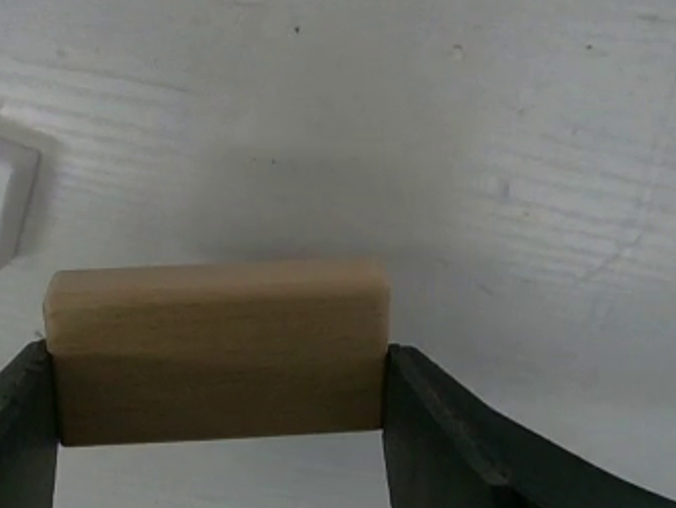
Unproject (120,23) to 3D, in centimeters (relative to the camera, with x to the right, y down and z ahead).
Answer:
(-4.7, -5.0, 16.9)

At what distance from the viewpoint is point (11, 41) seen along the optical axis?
0.172m

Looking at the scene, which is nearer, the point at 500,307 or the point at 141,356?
the point at 141,356

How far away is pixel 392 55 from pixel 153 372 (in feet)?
0.272

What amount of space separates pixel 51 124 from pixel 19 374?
7.6 cm

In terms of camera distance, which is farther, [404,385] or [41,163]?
[41,163]

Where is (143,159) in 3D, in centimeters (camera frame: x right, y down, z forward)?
(-4.5, -2.2, 18.0)

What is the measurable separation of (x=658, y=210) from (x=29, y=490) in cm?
13.8

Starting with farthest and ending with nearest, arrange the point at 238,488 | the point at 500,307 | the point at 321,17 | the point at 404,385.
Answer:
the point at 238,488 > the point at 500,307 > the point at 321,17 > the point at 404,385

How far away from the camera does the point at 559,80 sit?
0.557 feet

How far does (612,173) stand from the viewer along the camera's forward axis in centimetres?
17.6

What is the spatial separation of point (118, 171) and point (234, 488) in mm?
89

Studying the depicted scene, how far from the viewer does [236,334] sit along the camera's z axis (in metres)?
0.135

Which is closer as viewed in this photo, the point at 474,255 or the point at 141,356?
the point at 141,356

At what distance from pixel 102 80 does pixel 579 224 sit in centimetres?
10.9

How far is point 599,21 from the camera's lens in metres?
0.166

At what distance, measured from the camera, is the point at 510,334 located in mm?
190

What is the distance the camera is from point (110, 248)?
187mm

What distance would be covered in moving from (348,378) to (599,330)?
0.244ft

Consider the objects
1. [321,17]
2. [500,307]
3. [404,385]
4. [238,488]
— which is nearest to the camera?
[404,385]

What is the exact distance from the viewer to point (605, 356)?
0.625 ft

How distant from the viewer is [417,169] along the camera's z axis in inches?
6.99

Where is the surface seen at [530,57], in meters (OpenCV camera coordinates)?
(0.039, -0.040, 0.168)
